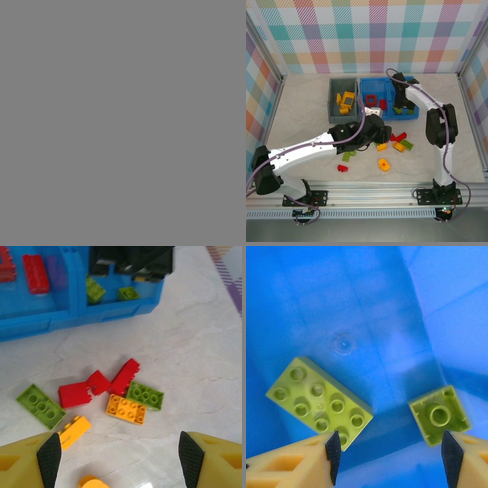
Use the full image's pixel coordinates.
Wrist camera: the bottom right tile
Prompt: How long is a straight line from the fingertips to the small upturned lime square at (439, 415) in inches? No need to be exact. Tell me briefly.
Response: Approximately 2 in.

